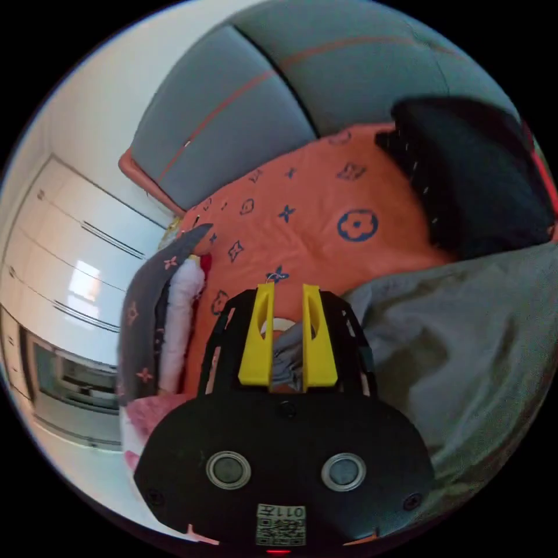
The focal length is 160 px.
Am I right that the point at <367, 253> is closer to the camera than the point at <257, 353>, or not? Reply YES or NO. NO
Could you estimate how far the point at <239, 245> is from the camera, in centimetres? Approximately 45.4 cm.
What is the distance between the camera and the point at <318, 345>, in centimetres? It's roughly 7.5 cm from the lens.
How far are the point at <367, 253> and the point at <296, 248> from each other, in centimetres? Estimated: 14.4 cm.
Give an estimate of the distance between the point at <366, 213> and the point at <179, 200>. Measure in centimetres. Best guess: 106.5 cm.
From the viewpoint of this shot, is the point at <179, 200> under 200 cm away? Reply YES or NO. YES
